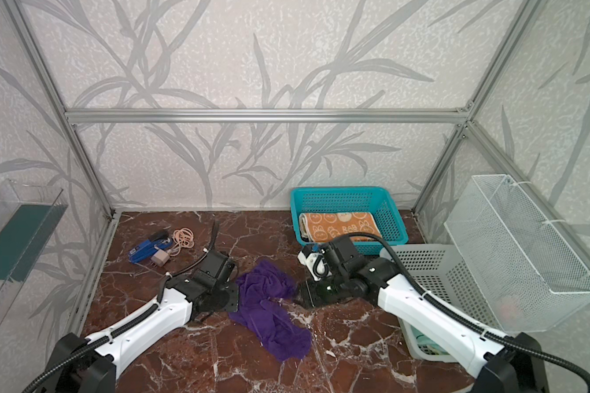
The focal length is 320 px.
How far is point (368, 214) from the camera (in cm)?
117.9
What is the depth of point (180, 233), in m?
1.147
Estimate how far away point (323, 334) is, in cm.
93.4
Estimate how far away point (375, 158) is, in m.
1.126
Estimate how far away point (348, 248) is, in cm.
65.2
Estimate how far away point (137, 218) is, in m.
1.237
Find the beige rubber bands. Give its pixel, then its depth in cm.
(183, 237), 114.8 cm
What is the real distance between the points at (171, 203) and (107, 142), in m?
0.319
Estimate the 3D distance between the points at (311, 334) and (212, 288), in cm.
39.8
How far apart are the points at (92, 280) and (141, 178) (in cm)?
39.2
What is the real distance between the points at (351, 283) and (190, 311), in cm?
30.3
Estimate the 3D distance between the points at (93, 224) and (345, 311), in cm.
94.8
